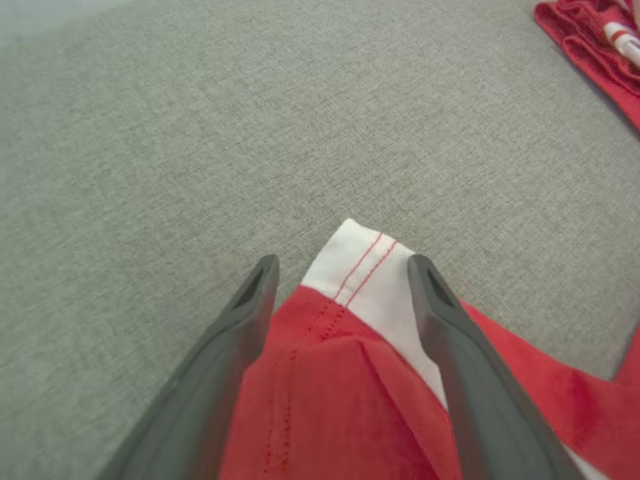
(1) How far off is point (527, 362) from whoever took this picture?
Solution: Roughly 10.5 centimeters
(2) How far is point (90, 403) from where the picture was taken?
Solution: Roughly 9.3 centimeters
(3) what depth is point (351, 384) at
Solution: Roughly 10.1 centimeters
(4) Checking: how far is point (47, 313) from my camera right now?
Solution: Roughly 10.2 centimeters
(5) Which one's further back, point (229, 125) or point (531, 69)?
Solution: Point (531, 69)
